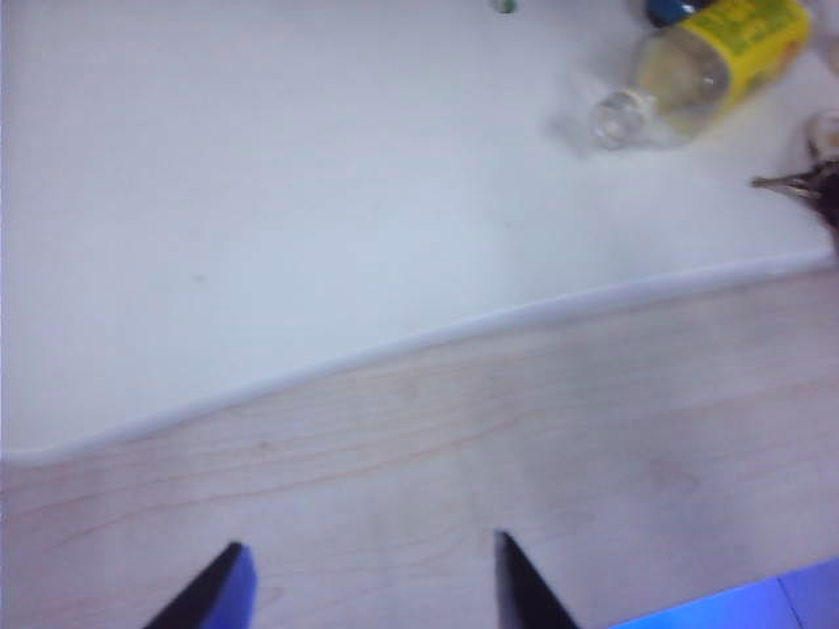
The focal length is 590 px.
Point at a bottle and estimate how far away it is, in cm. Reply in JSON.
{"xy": [698, 66], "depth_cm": 33.8}
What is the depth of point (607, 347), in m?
0.369
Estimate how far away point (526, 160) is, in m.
0.361
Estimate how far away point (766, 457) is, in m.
0.344
